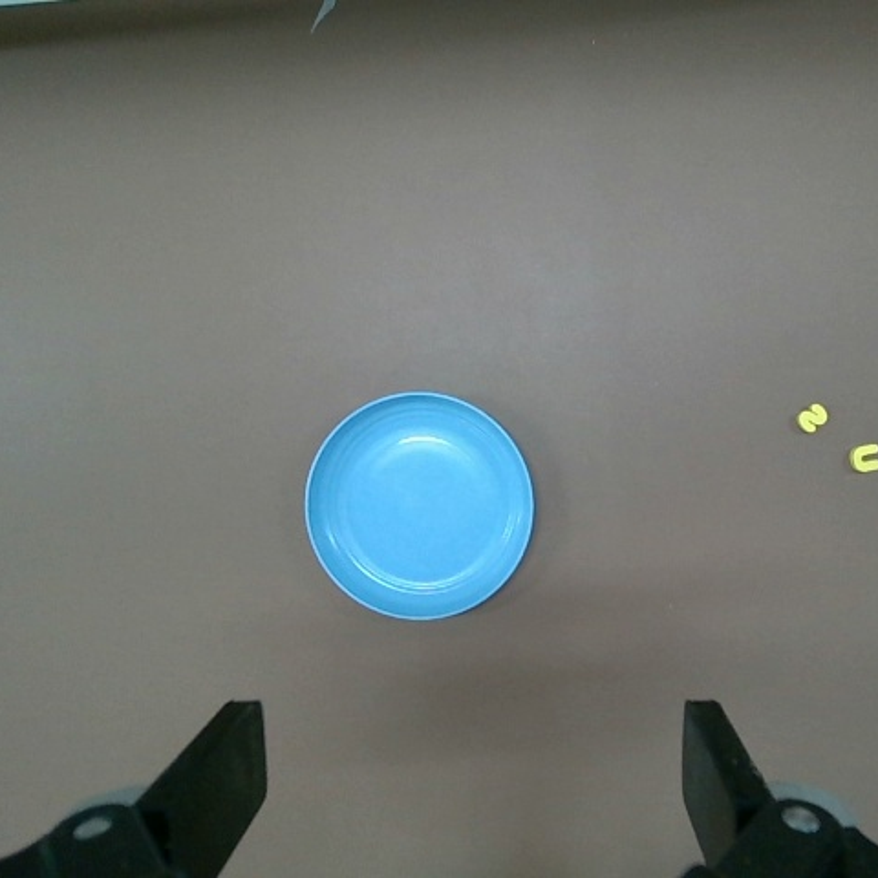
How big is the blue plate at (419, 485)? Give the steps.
Real size ~ 19.9 cm
Opposite edges: (419, 392), (419, 619)
Apparent size = 619 - 392 = 227 px
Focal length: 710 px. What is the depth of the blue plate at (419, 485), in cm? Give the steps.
Distance from the camera = focal length * real size / apparent size = 710 * 19.9 / 227 = 62.2 cm
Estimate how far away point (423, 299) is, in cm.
62.8
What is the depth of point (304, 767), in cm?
64.9
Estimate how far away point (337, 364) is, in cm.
63.2
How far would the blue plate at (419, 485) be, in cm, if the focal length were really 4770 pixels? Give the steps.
Distance from the camera = focal length * real size / apparent size = 4770 * 19.9 / 227 = 418.2 cm
